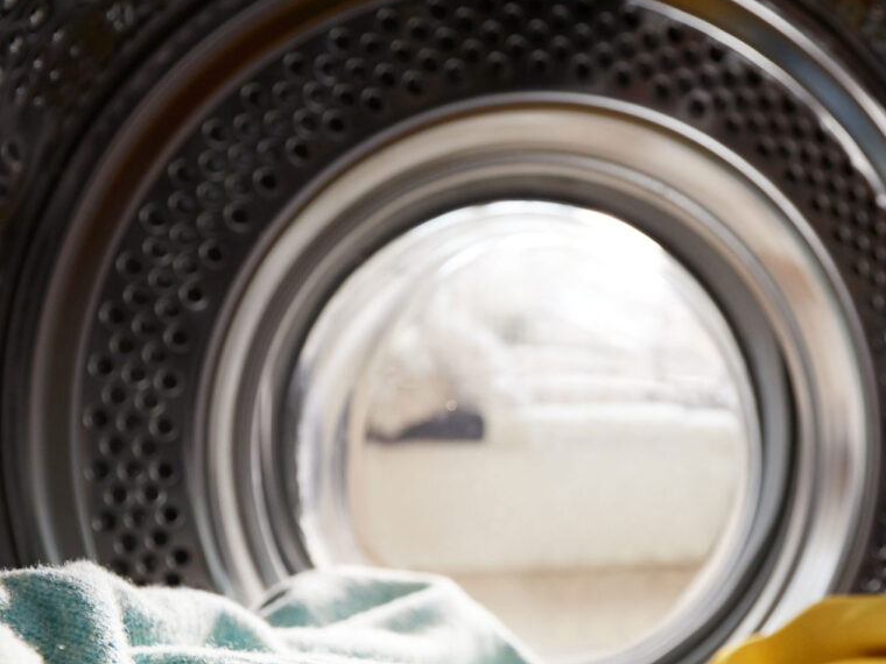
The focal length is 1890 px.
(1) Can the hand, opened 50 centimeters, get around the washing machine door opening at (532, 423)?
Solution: yes
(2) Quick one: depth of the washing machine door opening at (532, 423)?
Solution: 117.2 centimeters
